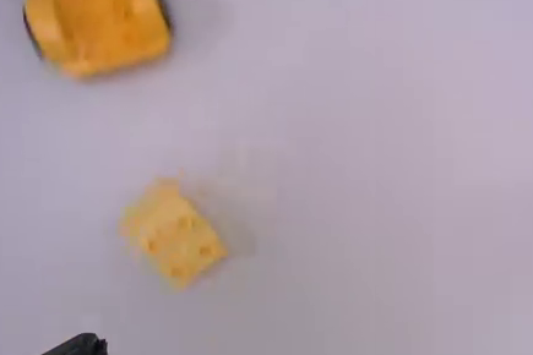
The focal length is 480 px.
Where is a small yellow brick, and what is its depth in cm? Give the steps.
Location: (162, 225)
Endpoints: (142, 198), (201, 271)
Span in pixels = √((201 - 142)² + (271 - 198)²) = 94 px
True span ≈ 4.8 cm
Distance = focal length · true span / span in pixels = 480 · 4.8 / 94 = 24.5 cm
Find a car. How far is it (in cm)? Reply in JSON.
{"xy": [94, 12], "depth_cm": 21.7}
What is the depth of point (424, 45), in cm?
27.9
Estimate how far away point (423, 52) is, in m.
0.28
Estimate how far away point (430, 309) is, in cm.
28.3
